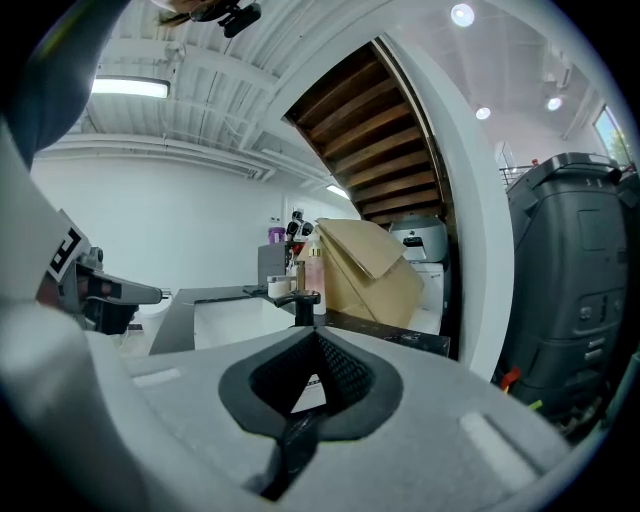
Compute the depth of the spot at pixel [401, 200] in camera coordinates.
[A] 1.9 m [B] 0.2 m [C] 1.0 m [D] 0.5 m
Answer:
[A]
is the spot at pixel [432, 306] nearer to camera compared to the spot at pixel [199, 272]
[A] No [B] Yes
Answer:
[B]
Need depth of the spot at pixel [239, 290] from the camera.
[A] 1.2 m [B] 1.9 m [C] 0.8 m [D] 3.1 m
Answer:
[C]
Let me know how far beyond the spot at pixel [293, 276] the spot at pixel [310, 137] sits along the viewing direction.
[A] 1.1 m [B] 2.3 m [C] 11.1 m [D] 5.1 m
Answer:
[A]
